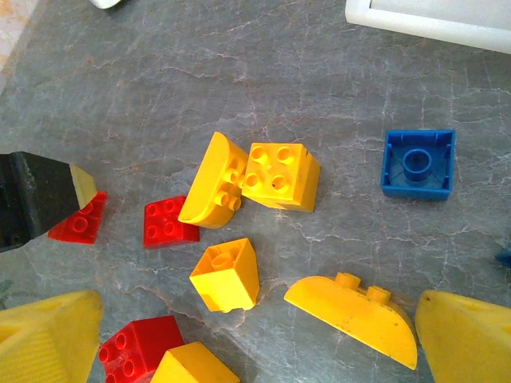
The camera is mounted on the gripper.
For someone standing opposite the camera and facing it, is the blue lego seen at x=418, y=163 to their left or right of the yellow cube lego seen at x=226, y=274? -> Left.
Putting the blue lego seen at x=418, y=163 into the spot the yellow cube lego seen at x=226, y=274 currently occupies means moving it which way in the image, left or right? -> Left.
